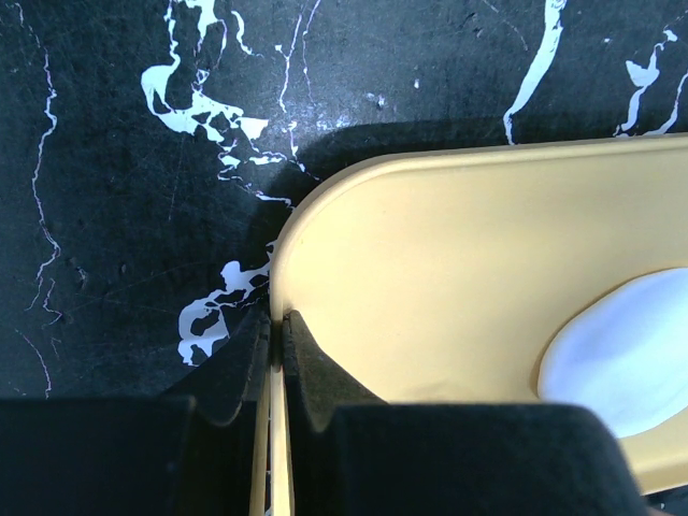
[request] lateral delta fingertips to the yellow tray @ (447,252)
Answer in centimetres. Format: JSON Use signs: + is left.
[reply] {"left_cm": -5.4}
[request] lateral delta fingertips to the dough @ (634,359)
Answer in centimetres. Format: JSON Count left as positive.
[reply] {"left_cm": -14.8}
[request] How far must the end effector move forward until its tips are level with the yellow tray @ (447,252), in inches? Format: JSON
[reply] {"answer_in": 0.6}
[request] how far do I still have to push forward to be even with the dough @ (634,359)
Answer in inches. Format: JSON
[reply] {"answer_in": 0.3}
